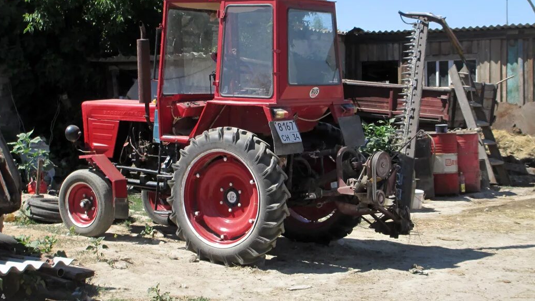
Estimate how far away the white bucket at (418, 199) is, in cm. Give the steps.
Edge pixels: (420, 189), (416, 209)
True size ≈ 30.6 cm
Size in pixels = √((420 - 416)² + (209 - 189)²) = 20 px
Focal length ≈ 660 px
Depth = focal length × true size / size in pixels = 660 × 30.6 / 20 = 1009.8 cm
